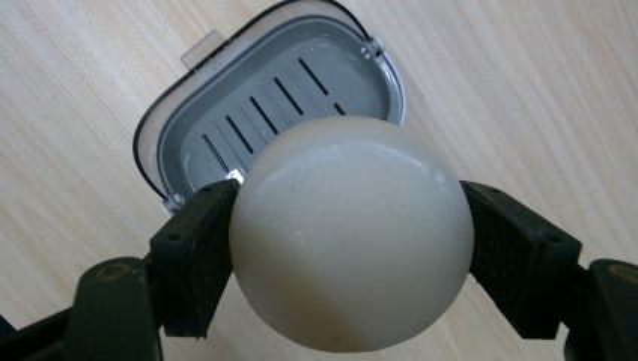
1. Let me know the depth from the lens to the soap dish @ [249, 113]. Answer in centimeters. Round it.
18
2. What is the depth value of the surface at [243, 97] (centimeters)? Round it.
18
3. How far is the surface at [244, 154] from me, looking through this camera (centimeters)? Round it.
18
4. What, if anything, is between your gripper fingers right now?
My fingers are holding a smooth, rounded off-white object.
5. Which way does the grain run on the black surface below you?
The surface is pale wood-grain, not black.
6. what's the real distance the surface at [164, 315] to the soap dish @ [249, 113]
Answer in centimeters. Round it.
13
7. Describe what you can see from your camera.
A smooth, rounded off-white object is held between two black gripper fingers in the foreground. Behind it, a grey slotted dish with an open clear lid rests on a light wood-grain surface.
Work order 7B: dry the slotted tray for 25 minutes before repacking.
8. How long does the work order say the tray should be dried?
The work order says to dry it for 25 minutes.
